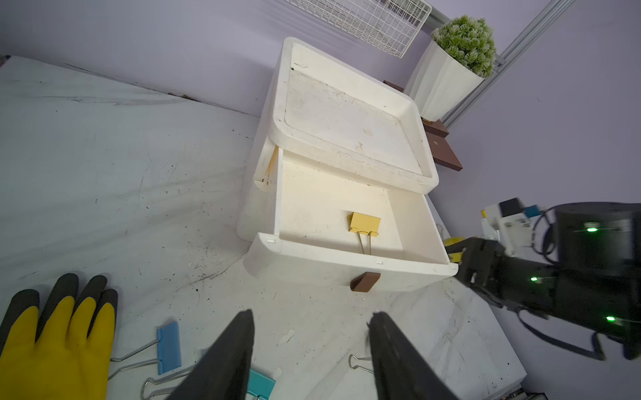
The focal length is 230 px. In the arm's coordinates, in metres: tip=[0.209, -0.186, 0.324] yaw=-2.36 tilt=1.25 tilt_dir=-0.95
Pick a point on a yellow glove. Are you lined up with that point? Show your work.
Yellow glove: at (54, 349)
Going straight down, the gripper lands at: (214, 387)
Error right in the image: about -0.177 m
Error up in the image: about 0.023 m
Image right, in the arm's axes = (cos(yaw), sin(yaw)) = (cos(-2.36), sin(-2.36)) = (-0.710, -0.704)
Image up, in the arm's axes = (-sin(yaw), cos(yaw)) = (0.704, -0.710)
Move = error right * image right + error up * image up = -0.177 * (-0.710, -0.704) + 0.023 * (0.704, -0.710) = (0.142, 0.108) m
Target = tip + move = (0.209, -0.186) + (0.142, 0.108) = (0.351, -0.078) m
Distance to move = sqrt(0.142^2 + 0.108^2) = 0.178 m
Lined up (within 0.02 m)? 0.178 >= 0.02, so no
